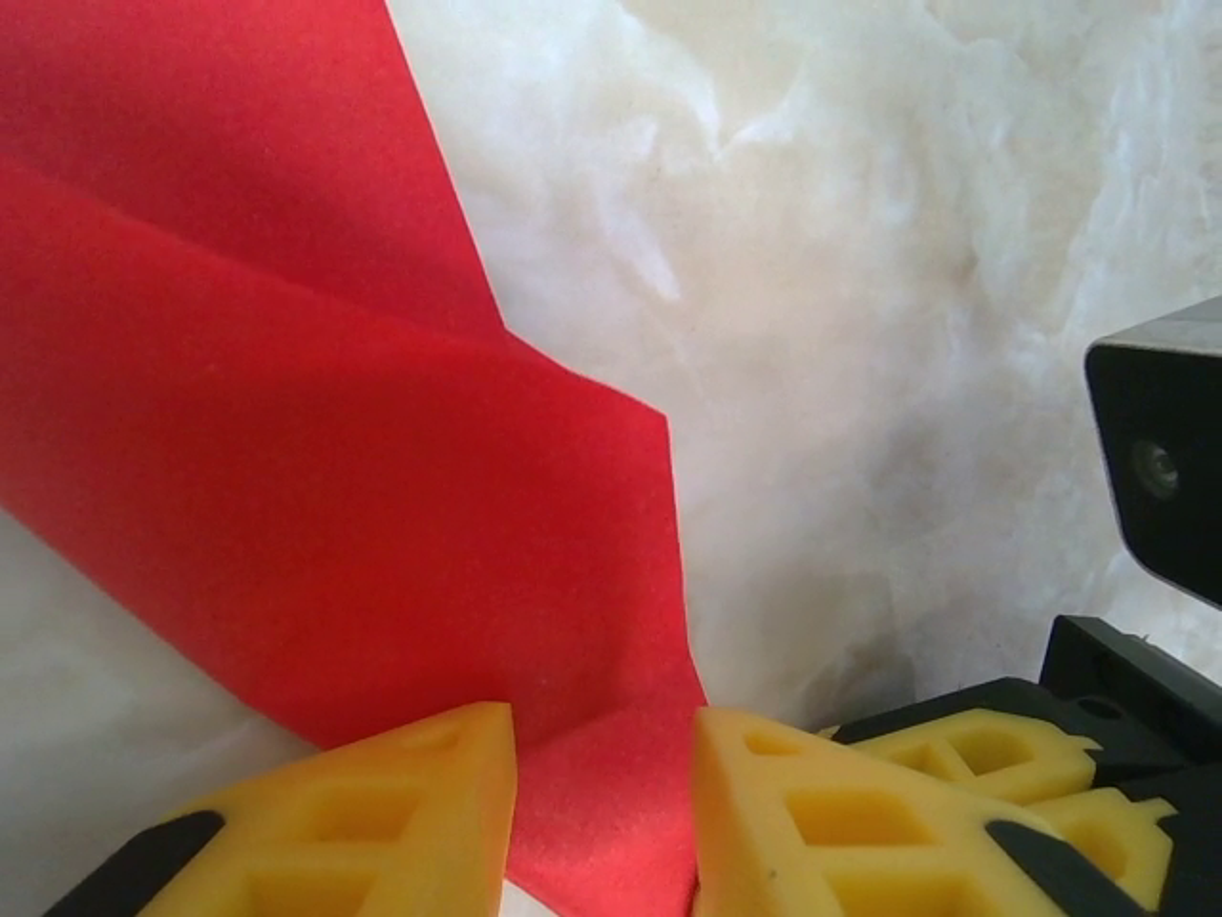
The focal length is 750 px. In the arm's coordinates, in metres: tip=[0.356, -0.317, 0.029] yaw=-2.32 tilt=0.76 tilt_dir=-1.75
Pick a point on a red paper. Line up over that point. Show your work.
Red paper: pixel (277, 419)
Where the gripper would land: (559, 714)
Gap right in the image ~ -0.035 m
Gap up in the image ~ 0.040 m
Image right, in the arm's axes = (cos(yaw), sin(yaw)) = (cos(-2.32), sin(-2.32)) = (-0.681, -0.732)
Image up, in the arm's axes = (-sin(yaw), cos(yaw)) = (0.732, -0.681)
Move = gap right * image right + gap up * image up = -0.035 * (-0.681, -0.732) + 0.040 * (0.732, -0.681) = (0.053, -0.002) m
Goal = tip + move = (0.356, -0.317) + (0.053, -0.002) = (0.409, -0.319) m
Length of the move = sqrt(0.053**2 + (-0.002)**2) = 0.053 m
Lined up before moving (within 0.02 m)? 0.053 >= 0.02, so no
